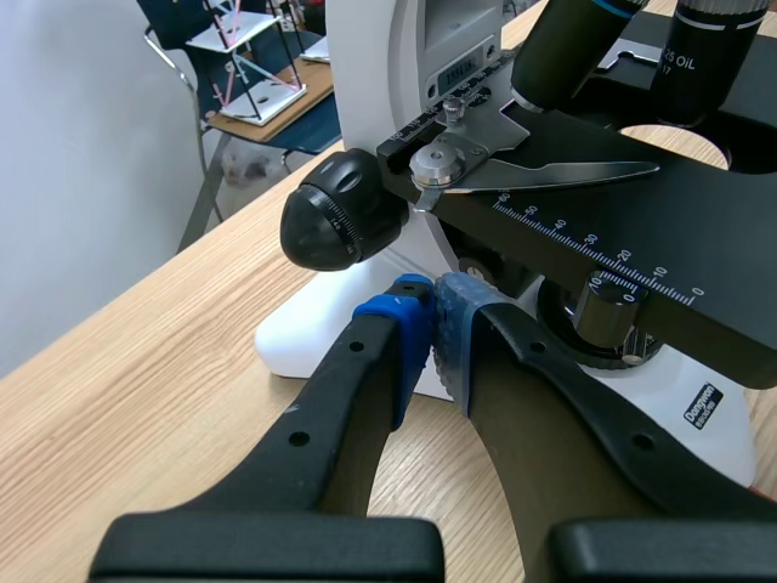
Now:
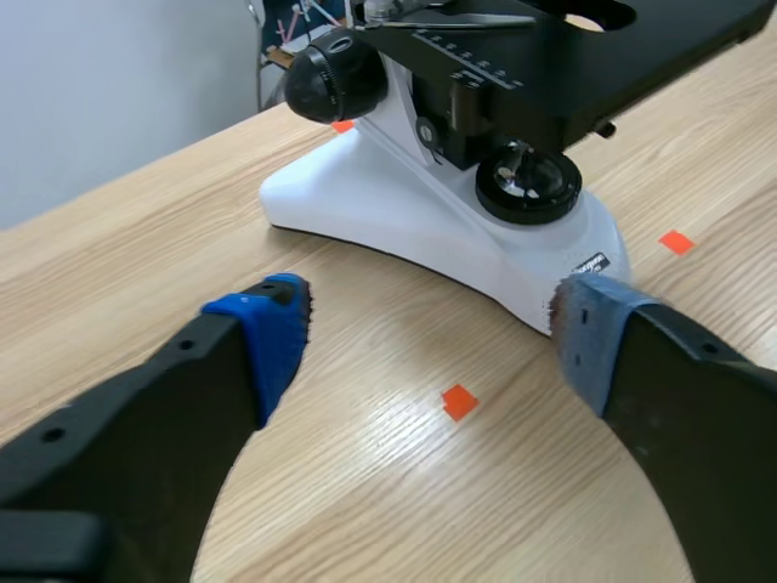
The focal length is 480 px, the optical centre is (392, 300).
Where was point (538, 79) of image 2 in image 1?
[713, 276]
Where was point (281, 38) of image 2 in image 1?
[219, 102]
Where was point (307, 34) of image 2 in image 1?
[247, 93]
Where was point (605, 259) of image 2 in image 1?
[715, 391]
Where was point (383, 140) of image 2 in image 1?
[401, 264]
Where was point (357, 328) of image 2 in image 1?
[412, 501]
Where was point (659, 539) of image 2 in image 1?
out of view
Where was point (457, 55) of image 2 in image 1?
[572, 240]
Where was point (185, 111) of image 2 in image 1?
[126, 190]
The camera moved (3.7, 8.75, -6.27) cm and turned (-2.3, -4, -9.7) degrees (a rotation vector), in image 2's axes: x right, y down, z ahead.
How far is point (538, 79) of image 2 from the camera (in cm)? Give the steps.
Same point in image 1: (713, 276)
Lens distortion: small
Corrected for the turn = (713, 276) rotated by (2.3, 4, 9.7) degrees = (765, 315)
Shift in y = 315 - 79 = 236 px
Pixels from centre = 315 - 300 = 15 px
Depth = (focal length * move down - pixels from centre * move ahead) / shift = (480 * 8.75 - 15 * (-6.27)) / 236 = (4200 - (-94.05)) / 236 = 4294.05 / 236 = 18.2 cm
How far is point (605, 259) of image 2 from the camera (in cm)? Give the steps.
Same point in image 1: (715, 391)
Lens distortion: small
Corrected for the turn = (715, 391) rotated by (2.3, 4, 9.7) degrees = (743, 433)
Shift in y = 433 - 259 = 174 px
Pixels from centre = 433 - 300 = 133 px
Depth = (focal length * move down - pixels from centre * move ahead) / shift = (480 * 8.75 - 133 * (-6.27)) / 174 = (4200 - (-833.91)) / 174 = 5033.91 / 174 = 28.9 cm
